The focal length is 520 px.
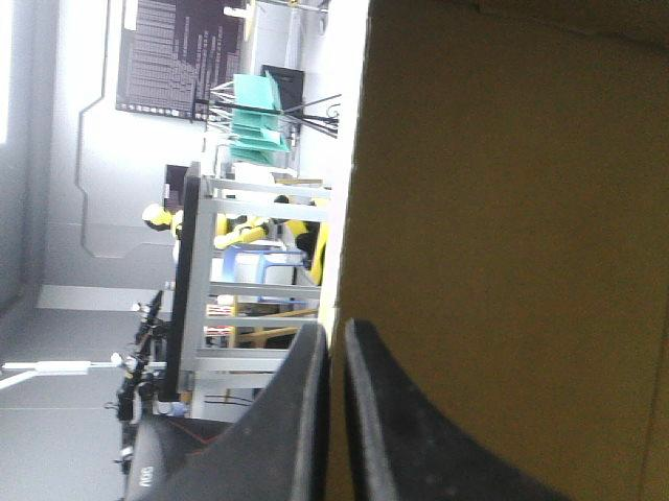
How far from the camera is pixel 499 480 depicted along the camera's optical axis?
6.1 cm

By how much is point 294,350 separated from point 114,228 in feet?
16.071

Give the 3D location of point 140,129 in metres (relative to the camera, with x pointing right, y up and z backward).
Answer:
(-1.633, 0.818, -4.477)

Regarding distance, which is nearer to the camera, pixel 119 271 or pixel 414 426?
pixel 414 426

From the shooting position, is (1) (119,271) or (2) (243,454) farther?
(1) (119,271)

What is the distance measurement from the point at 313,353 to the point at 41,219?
503.2 centimetres

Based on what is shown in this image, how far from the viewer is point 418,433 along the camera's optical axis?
2.87 inches

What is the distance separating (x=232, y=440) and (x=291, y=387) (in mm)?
17

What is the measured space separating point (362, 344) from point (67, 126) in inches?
192.19

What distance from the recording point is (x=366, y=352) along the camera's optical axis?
0.099 m

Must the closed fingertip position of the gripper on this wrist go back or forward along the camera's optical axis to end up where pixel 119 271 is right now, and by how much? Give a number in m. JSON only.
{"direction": "forward", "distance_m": 4.598}

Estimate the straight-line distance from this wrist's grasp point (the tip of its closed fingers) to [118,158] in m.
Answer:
4.774

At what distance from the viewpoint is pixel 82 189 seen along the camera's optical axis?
14.685 feet

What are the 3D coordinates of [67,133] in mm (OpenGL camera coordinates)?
(-2206, 771, -4382)

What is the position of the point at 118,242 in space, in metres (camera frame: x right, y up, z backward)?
(-1.891, -0.163, -4.648)

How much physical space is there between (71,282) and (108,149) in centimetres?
124.5

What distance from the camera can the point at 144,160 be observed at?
4533 mm

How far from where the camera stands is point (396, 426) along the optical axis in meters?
0.075

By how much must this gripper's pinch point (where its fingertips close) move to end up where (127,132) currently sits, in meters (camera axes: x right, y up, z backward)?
(-1.742, 0.827, -4.337)

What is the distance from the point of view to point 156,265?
15.633ft

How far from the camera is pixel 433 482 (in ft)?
0.198

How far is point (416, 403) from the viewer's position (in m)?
0.082

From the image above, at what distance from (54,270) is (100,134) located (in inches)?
50.65
